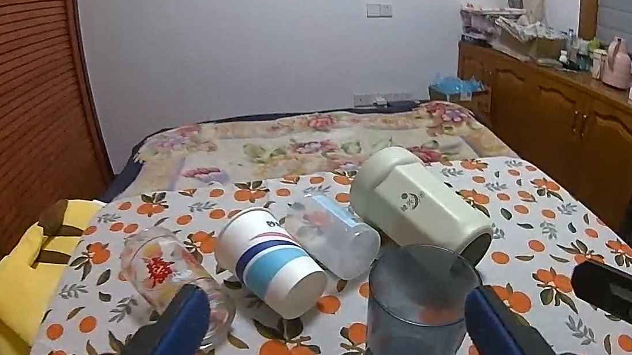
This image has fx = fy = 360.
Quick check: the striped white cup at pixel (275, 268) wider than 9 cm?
no

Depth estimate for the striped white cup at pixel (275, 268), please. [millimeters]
~271 mm

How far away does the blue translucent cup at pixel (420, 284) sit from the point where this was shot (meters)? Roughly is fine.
~0.20 m

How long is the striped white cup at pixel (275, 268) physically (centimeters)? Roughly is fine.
~10 cm

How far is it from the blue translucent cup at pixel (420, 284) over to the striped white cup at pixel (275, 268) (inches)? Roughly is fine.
~5 in

